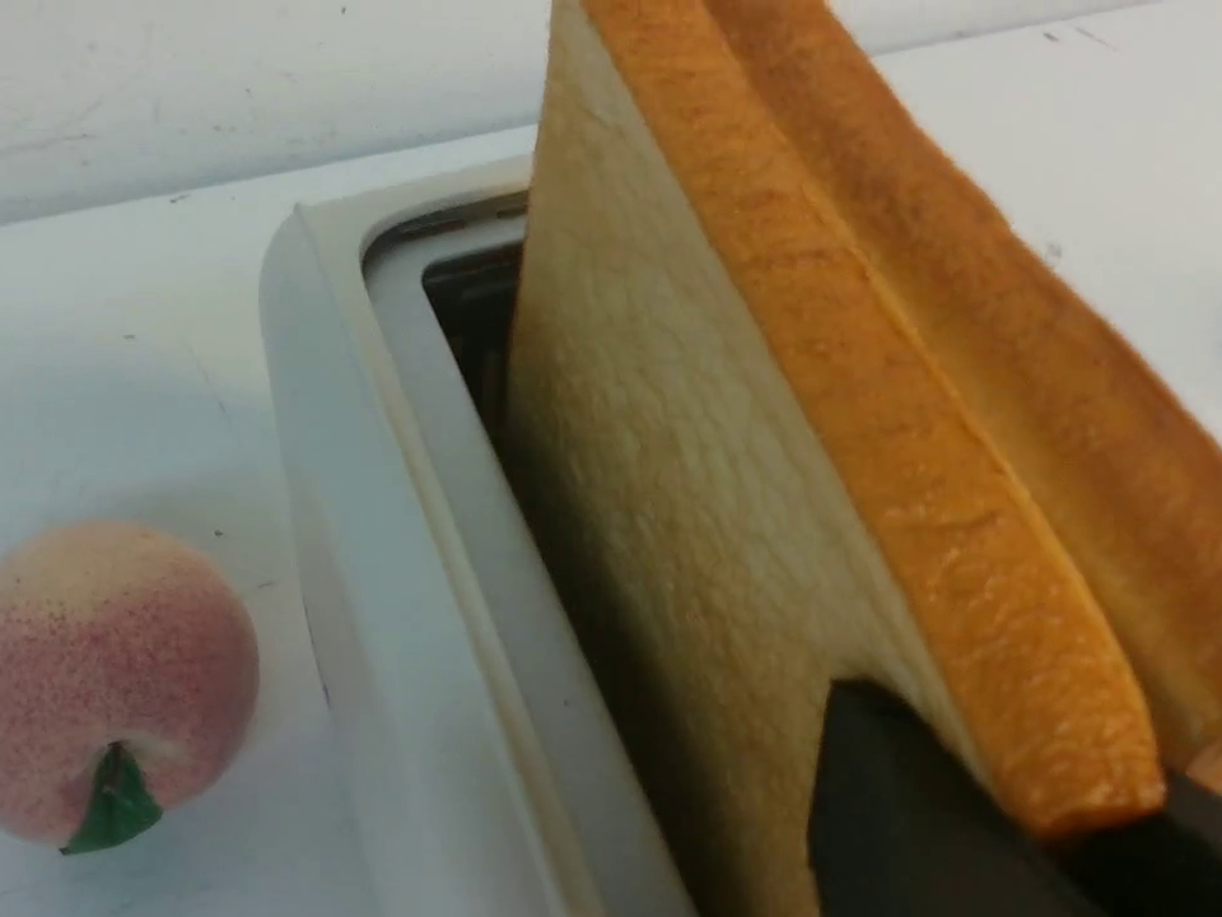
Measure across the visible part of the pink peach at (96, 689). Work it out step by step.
Actual size ≈ 7.5 cm
Edges: (9, 554), (173, 807)
Size in the image = √((173 − 9)² + (807 − 554)²) = 302 px
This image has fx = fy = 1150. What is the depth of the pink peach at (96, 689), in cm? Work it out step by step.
Depth = focal length × actual size / size in the image = 1150 × 7.5 / 302 = 28.6 cm
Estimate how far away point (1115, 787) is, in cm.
8.8
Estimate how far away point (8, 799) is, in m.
0.271
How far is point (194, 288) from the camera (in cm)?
43.9
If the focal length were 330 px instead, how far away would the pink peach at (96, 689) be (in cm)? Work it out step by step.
Depth = focal length × actual size / size in the image = 330 × 7.5 / 302 = 8.2 cm
